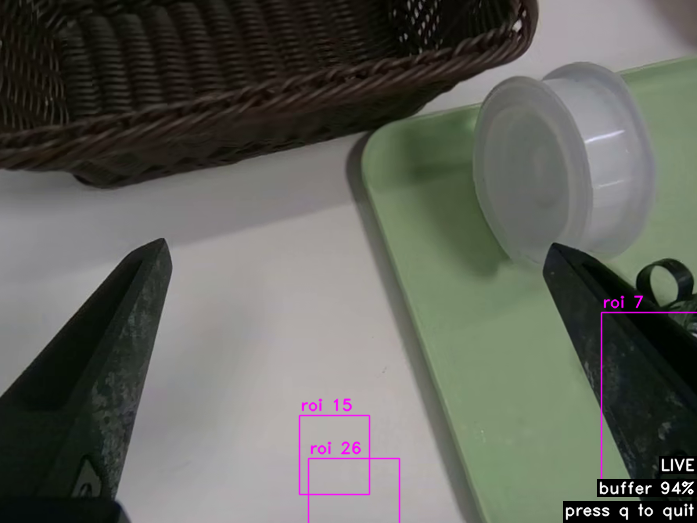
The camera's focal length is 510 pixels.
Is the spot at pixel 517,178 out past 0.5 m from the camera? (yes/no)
no
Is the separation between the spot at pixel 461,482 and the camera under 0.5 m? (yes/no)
yes
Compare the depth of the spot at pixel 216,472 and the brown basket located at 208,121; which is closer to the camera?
the brown basket located at 208,121
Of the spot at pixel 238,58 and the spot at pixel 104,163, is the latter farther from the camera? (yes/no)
no
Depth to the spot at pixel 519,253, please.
about 0.302 m
